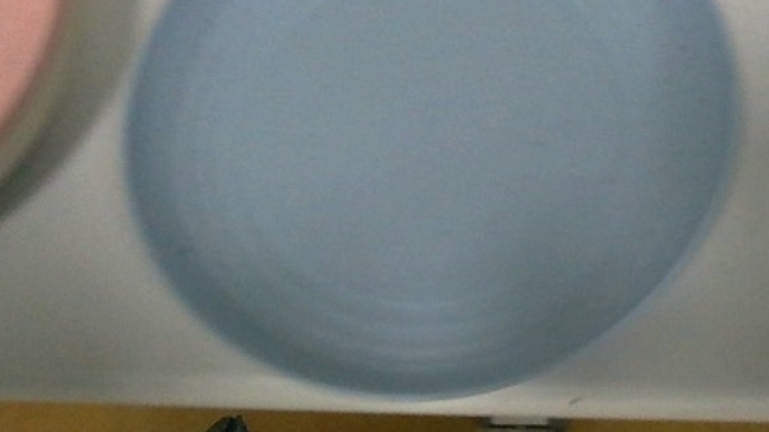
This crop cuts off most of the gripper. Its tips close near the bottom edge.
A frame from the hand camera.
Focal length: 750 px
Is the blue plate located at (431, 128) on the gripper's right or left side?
Left
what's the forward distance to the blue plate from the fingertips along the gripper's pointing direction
Approximately 19.5 centimeters
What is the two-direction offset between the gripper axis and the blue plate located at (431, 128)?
Left by 1.9 centimeters and down by 3.1 centimeters
